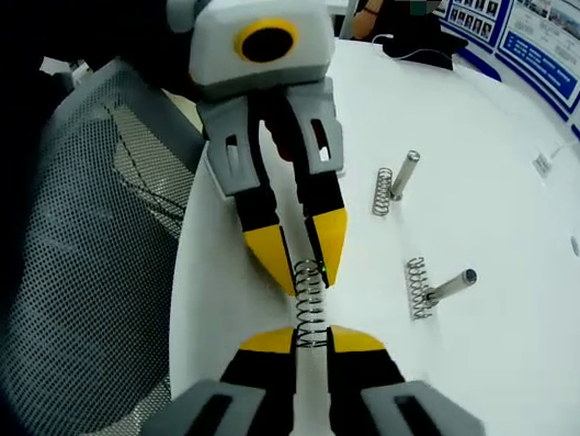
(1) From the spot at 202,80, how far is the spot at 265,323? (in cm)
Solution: 16.2
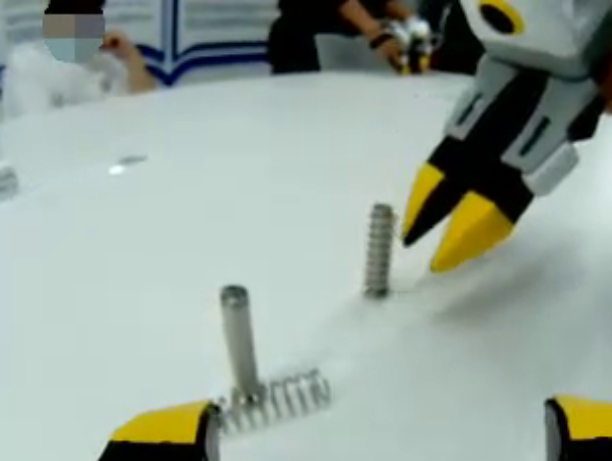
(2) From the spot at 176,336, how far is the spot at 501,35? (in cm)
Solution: 23.7
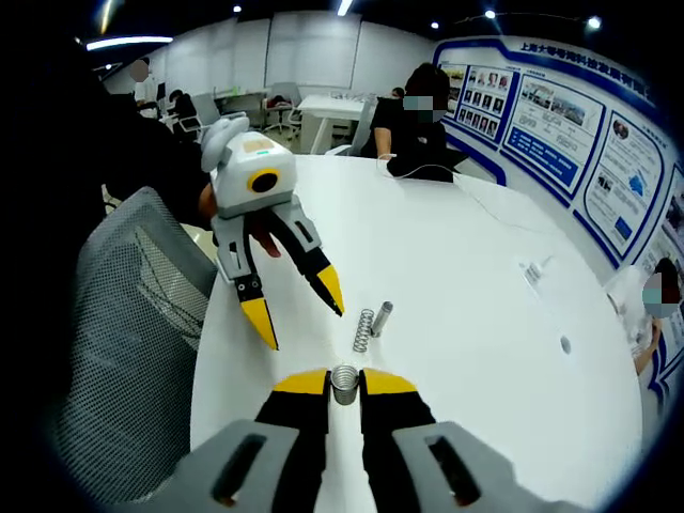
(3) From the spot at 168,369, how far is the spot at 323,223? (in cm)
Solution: 33.1
